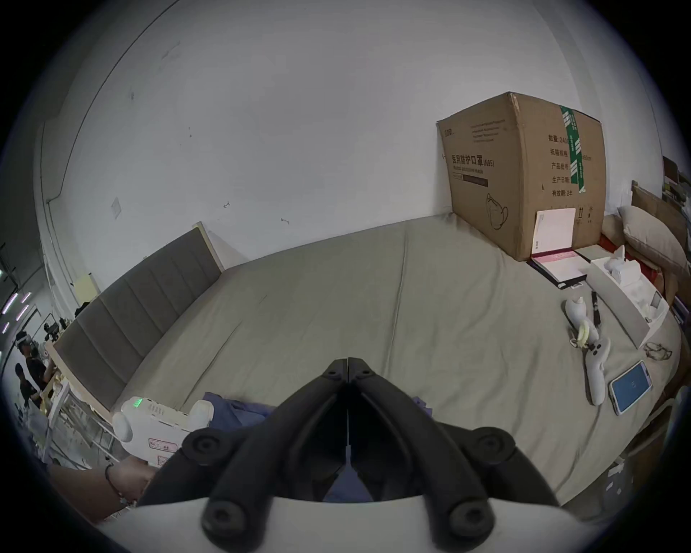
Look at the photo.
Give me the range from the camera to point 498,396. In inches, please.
About 8.9 in.
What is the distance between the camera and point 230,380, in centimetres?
Point 230,380 sits about 40.4 cm away.
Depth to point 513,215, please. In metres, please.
About 0.467 m from the camera.
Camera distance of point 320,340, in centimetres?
It's about 45.8 cm away.
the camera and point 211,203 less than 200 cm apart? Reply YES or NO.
YES
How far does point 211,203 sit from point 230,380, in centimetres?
It's about 111.5 cm.
